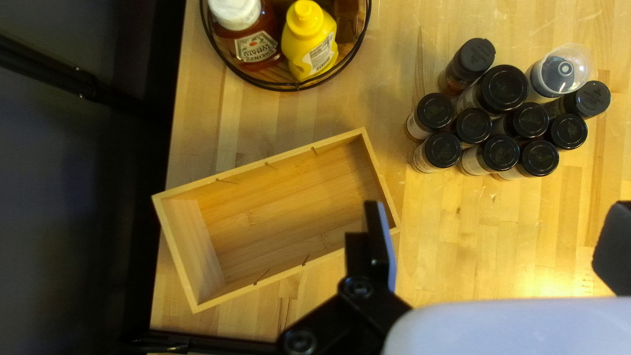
### Is the spice jars at (503, 89) in front of pixel (429, 339), as seen from the camera?
No.

### Compute the norm of the vector from the empty wooden box at (259, 164) to the spice jars at (503, 89). Round it.
0.30 metres.

### What depth does the camera see the yellow bottle at (309, 40) at? Round it.
0.44 metres.

### how far between pixel (173, 30) and the yellow bottle at (309, 40)
Round it.
0.50 metres.

### how far is pixel (531, 181) from pixel (530, 61) in real life
Round it.
0.18 metres.

### the depth at the empty wooden box at (259, 164)? Round it.
0.49 metres.

### Pixel (173, 30) farther than pixel (530, 61) by? Round it.
0.26 metres.

